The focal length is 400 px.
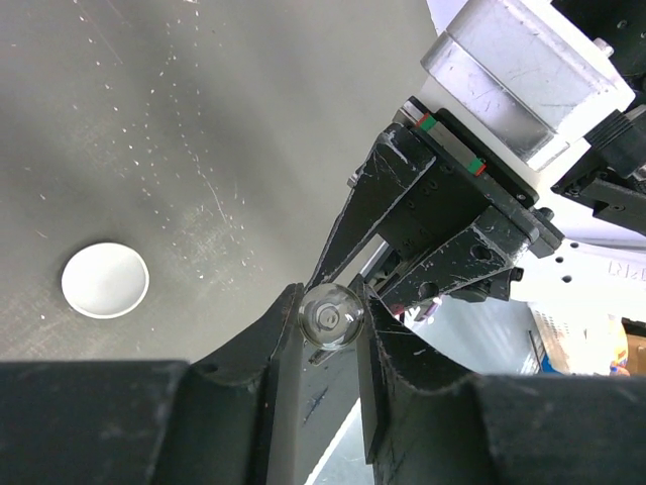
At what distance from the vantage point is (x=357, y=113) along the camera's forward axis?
446 mm

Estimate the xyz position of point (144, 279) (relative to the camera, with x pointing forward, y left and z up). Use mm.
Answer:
(278, 130, -26)

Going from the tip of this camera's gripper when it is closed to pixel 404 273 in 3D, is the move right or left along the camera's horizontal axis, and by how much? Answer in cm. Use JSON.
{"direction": "right", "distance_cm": 3.2}

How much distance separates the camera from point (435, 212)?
16.3cm

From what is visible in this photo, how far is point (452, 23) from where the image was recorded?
3.58 inches

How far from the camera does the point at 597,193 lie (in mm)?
197

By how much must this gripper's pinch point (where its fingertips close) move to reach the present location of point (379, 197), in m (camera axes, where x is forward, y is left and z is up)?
(0.009, -0.019, 0.037)

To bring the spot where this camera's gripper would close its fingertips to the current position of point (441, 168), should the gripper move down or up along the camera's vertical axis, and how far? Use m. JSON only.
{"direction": "up", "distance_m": 0.047}

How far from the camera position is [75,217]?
265 millimetres

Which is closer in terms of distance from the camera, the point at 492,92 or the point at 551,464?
the point at 551,464

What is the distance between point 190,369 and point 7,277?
274 mm

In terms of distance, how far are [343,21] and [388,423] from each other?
0.442 meters

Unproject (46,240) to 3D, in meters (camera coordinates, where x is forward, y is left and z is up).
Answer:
(0.255, 0.184, 0.001)

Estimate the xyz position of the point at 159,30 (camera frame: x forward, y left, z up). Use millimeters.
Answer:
(294, 127, 160)

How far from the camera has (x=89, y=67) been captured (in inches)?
10.44

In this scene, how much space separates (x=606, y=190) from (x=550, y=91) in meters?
0.139

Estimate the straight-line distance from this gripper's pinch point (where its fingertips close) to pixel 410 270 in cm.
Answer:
4.0

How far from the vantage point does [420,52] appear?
20.37 inches

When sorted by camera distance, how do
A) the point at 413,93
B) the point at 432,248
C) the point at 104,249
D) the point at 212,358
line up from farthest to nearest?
1. the point at 413,93
2. the point at 104,249
3. the point at 432,248
4. the point at 212,358

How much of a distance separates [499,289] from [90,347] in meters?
0.358

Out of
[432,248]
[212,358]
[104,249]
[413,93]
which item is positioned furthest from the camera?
[413,93]

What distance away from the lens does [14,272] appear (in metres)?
0.245

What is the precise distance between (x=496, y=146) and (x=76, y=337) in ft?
0.940

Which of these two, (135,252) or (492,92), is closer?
(492,92)

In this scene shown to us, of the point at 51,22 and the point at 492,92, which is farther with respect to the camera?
the point at 51,22

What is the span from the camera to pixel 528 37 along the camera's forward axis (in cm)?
8.4
